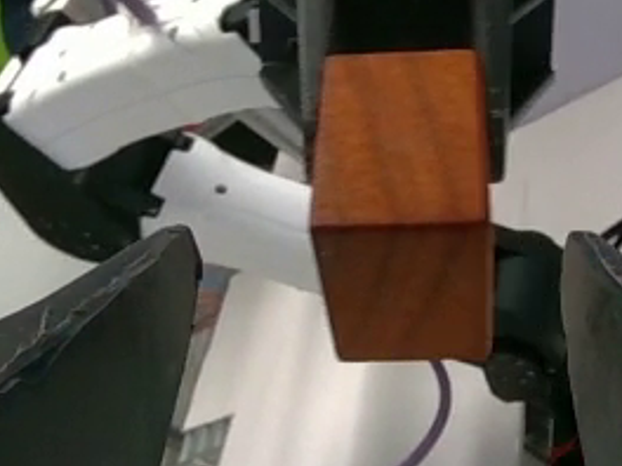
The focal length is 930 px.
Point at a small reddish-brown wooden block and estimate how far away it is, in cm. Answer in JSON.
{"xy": [404, 241], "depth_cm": 15.0}
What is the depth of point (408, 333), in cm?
16.7
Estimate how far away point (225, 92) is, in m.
0.433
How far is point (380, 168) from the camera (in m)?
0.156
